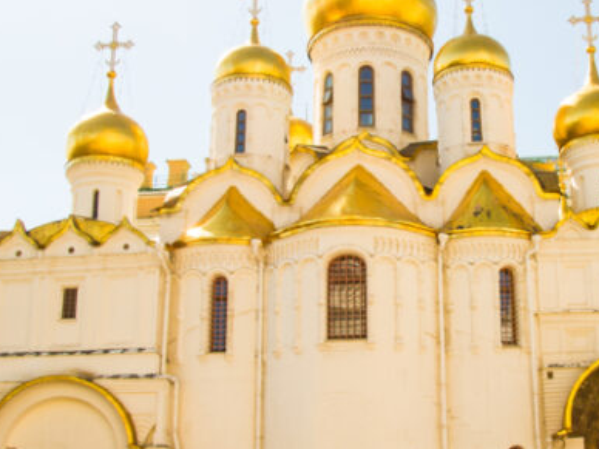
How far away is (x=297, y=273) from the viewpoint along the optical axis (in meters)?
23.9

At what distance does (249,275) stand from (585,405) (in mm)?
7831

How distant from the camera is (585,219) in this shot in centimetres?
2461

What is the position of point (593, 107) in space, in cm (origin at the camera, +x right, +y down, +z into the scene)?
(711, -284, 2607)

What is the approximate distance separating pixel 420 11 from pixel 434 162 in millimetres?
4064

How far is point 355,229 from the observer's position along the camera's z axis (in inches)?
927

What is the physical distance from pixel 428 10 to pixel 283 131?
510 centimetres

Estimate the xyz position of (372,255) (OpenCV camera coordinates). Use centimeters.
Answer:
(157, 65, 2341)

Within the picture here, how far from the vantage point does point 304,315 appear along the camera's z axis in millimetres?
23493

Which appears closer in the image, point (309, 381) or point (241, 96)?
point (309, 381)

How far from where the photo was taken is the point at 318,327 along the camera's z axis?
2324 centimetres

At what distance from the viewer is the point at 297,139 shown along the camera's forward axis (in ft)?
103

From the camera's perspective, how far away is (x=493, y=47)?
2746 centimetres

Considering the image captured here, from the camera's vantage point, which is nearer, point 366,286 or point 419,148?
point 366,286

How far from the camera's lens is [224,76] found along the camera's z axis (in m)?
27.7

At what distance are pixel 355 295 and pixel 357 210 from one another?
183cm

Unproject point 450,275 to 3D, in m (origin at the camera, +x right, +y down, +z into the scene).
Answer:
(3.33, 1.13, 24.20)

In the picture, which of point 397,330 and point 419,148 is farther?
point 419,148

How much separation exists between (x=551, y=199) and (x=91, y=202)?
11.0 meters

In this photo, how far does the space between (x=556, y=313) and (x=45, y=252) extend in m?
11.5

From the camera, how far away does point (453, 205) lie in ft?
84.1
